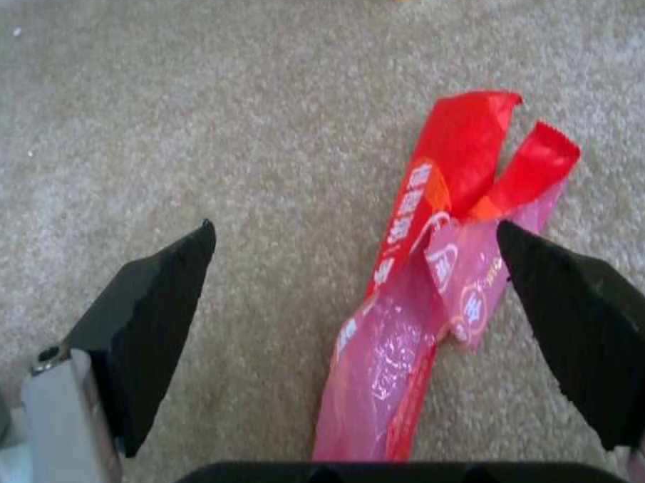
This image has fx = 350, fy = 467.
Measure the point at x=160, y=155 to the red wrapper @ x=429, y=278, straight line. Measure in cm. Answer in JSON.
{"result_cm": 22.4}

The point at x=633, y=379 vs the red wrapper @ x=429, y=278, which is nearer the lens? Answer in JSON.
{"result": "point at x=633, y=379"}

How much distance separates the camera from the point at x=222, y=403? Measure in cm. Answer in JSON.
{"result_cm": 17.8}

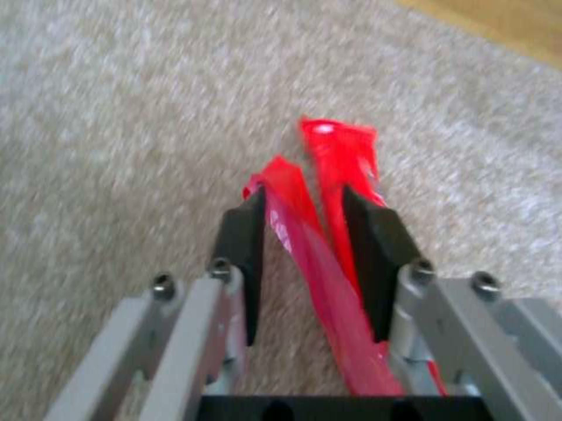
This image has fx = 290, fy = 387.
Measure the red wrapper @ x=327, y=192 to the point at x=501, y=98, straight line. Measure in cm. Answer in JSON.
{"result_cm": 19.7}

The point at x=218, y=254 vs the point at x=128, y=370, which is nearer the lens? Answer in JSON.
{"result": "point at x=128, y=370"}

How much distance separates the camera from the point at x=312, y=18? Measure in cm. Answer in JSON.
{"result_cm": 23.6}

